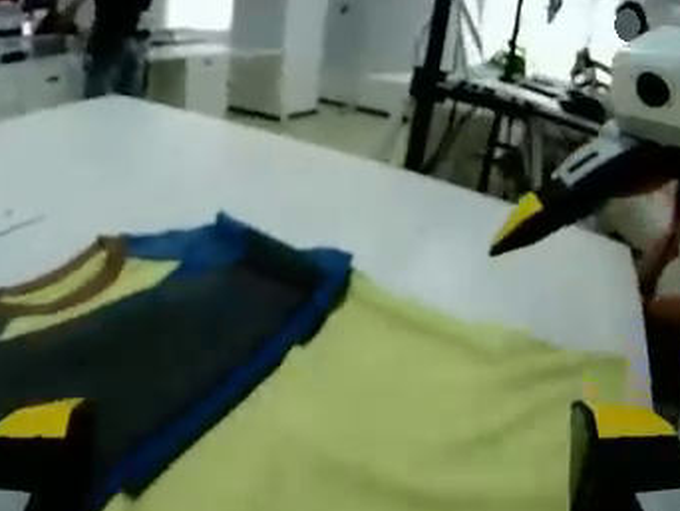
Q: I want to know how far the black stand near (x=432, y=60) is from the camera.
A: Approx. 72.6 centimetres.
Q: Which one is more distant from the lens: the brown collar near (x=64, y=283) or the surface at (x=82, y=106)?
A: The surface at (x=82, y=106).
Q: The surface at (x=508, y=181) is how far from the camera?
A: Approx. 205.9 centimetres.
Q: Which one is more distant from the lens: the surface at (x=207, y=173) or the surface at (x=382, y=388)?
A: The surface at (x=207, y=173).
